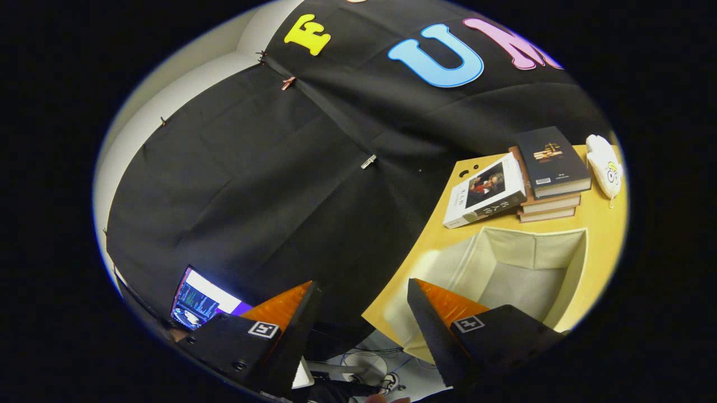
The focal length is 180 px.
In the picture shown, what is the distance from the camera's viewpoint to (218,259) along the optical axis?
0.66 m

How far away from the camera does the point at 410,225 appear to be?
3.572ft

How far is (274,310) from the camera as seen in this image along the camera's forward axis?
88mm

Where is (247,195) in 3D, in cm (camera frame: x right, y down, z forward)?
(-55.2, -7.2, 75.3)

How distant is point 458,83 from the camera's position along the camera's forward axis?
0.46 metres

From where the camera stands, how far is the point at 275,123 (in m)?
0.81

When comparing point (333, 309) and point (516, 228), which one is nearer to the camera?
point (516, 228)

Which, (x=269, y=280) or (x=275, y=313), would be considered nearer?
(x=275, y=313)

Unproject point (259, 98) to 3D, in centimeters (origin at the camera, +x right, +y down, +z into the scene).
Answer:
(-60.9, -74.3, 75.4)

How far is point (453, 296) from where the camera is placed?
104mm

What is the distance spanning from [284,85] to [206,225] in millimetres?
1026

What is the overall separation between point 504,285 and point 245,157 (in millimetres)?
1116

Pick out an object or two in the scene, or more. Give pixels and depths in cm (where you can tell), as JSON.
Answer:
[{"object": "white book", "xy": [484, 193], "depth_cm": 42.8}, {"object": "yellow table", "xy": [593, 218]}, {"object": "lit monitor", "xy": [202, 299]}, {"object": "white plush toy", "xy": [606, 165]}, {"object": "storage box", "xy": [552, 246]}]

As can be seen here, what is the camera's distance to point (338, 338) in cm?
86.8

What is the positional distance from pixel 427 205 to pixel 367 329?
3.324 ft

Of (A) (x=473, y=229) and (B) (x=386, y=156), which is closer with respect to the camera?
(A) (x=473, y=229)

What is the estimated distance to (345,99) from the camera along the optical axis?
79.8cm

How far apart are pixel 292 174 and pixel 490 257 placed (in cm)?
87.7
